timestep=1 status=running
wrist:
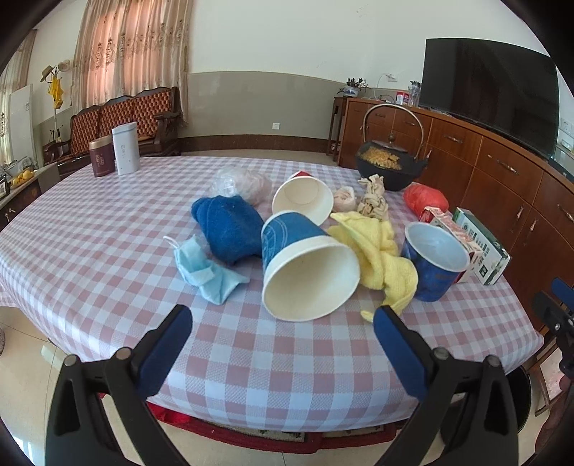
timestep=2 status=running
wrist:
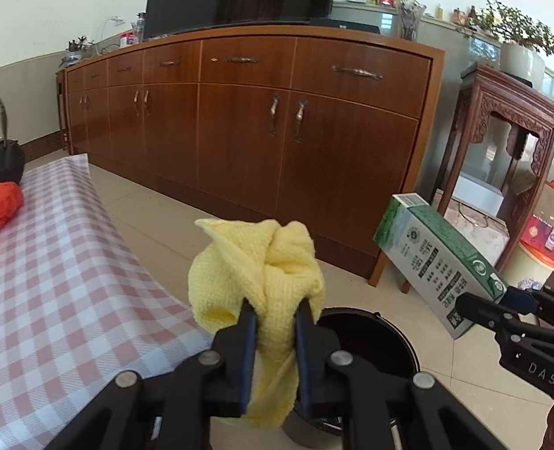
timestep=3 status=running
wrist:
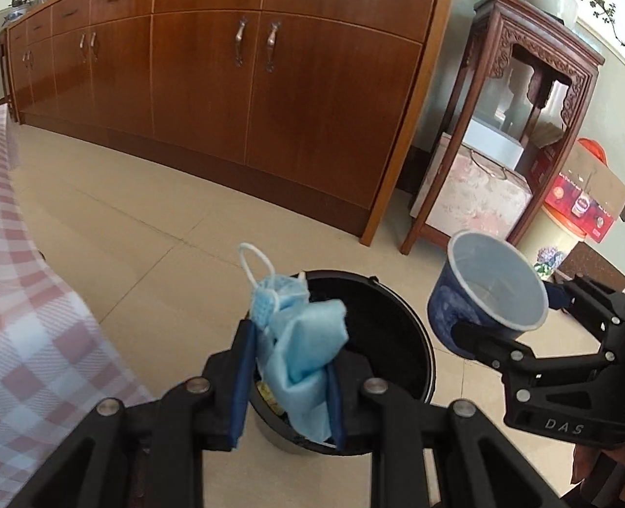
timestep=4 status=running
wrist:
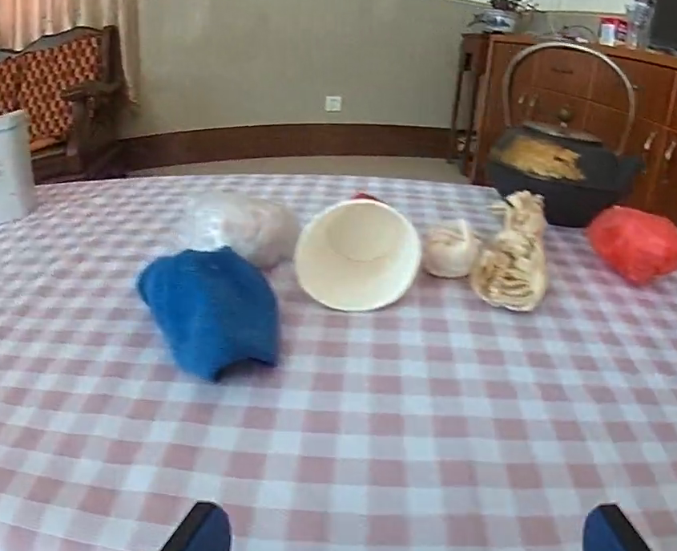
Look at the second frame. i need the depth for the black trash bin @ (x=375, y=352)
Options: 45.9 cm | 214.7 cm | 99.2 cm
45.9 cm
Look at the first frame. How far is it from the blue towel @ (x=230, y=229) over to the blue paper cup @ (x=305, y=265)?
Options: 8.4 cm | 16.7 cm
8.4 cm
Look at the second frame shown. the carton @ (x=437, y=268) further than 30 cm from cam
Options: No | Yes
No
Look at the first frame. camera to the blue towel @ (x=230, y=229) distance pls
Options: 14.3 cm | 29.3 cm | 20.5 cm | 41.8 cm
20.5 cm
